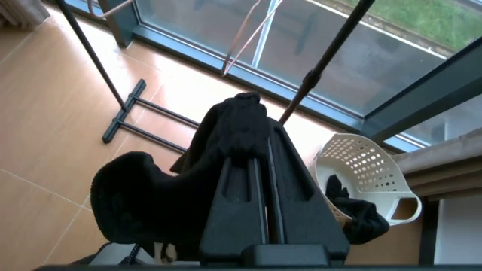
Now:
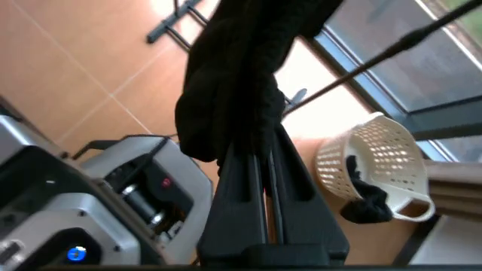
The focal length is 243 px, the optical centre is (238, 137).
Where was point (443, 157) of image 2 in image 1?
[414, 145]
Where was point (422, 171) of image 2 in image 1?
[396, 168]
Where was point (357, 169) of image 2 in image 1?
[343, 186]
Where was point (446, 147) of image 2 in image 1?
[412, 135]
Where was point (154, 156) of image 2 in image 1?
[135, 256]
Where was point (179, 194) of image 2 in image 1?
out of view
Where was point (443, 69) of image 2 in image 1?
[371, 75]
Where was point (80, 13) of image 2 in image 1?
[34, 139]
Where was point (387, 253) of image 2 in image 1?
[409, 258]
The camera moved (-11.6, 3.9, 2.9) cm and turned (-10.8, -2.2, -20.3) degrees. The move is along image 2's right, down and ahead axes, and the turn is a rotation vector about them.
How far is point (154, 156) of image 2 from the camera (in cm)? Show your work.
Match in image 1: (135, 256)
Lens distortion: small
Without the rotation = (135, 256) rotated by (10.8, 2.2, 20.3) degrees = (126, 166)
Parallax in x = 126 - 154 = -28 px
Pixels from centre = 126 - 238 = -112 px
Depth = (focal length * move right - pixels from centre * move ahead) / parallax = (243 * (-11.6) - (-112) * 2.9) / (-28) = (-2818.8 - (-324.8)) / (-28) = -2494 / (-28) = 89.1 cm
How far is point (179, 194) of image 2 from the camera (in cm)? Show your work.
Match in image 1: out of view, so can't triangulate
Depth ~ 90.8 cm
